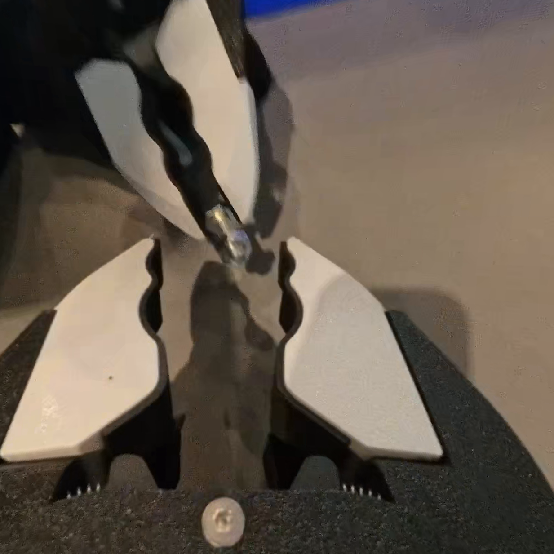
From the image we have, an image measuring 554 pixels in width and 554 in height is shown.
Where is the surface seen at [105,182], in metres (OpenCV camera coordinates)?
(-0.112, -0.062, 0.218)

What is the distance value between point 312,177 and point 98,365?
6.46 inches

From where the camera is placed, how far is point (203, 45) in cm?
14.0

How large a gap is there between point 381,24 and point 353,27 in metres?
0.02

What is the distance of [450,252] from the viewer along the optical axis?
0.18 m

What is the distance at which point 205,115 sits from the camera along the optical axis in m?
0.14

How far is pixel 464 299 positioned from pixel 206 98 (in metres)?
0.14

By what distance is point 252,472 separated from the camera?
0.14 meters

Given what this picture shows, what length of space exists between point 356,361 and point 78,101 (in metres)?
0.16

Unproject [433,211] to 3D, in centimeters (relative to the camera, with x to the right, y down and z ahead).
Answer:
(7.4, -3.3, 19.1)

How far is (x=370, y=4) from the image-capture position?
27.3 centimetres

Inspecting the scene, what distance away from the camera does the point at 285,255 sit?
121 mm

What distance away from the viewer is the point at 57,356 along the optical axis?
72 mm

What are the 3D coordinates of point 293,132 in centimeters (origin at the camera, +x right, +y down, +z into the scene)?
(0.7, -8.9, 22.3)

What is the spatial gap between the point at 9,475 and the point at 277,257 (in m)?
0.15

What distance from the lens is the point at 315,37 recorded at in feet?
0.86

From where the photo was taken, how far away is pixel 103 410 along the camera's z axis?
63 millimetres
